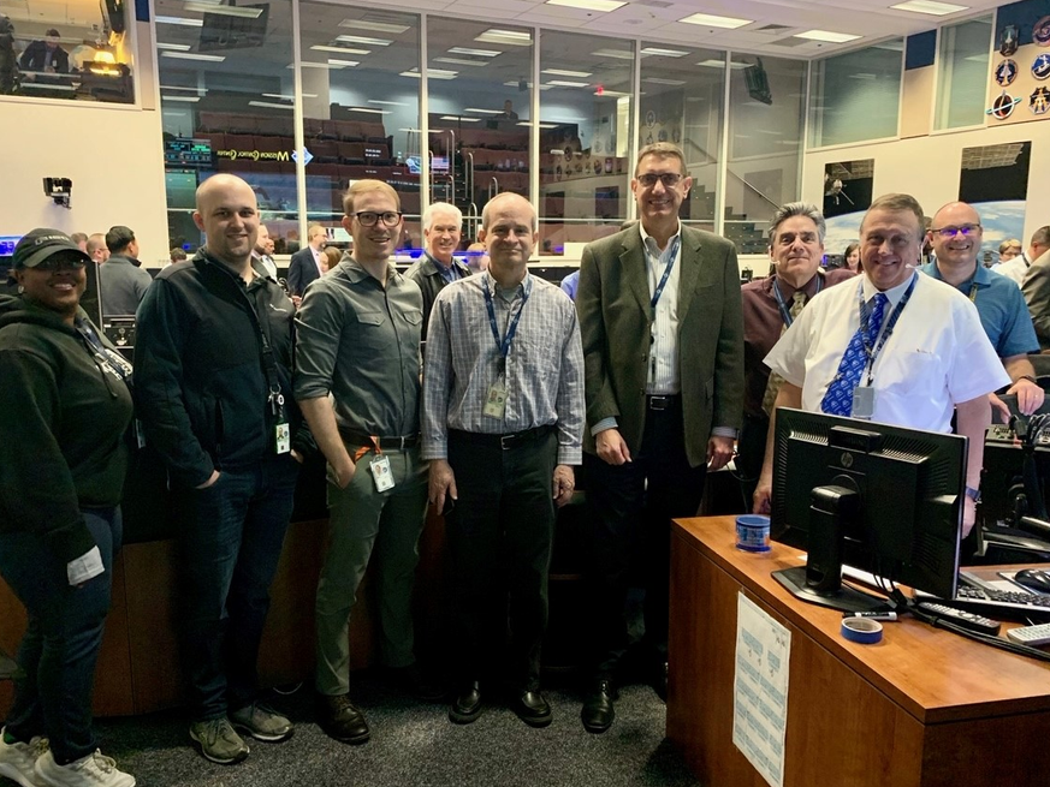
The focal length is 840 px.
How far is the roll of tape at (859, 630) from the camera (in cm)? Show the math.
Opposite edges: (840, 628), (882, 634)
Actual size ≈ 8.0 cm
Size in pixels = √((882 − 840)² + (634 − 628)²) = 42 px
Distance = focal length × actual size ÷ size in pixels = 840 × 8.0 ÷ 42 = 160.0 cm
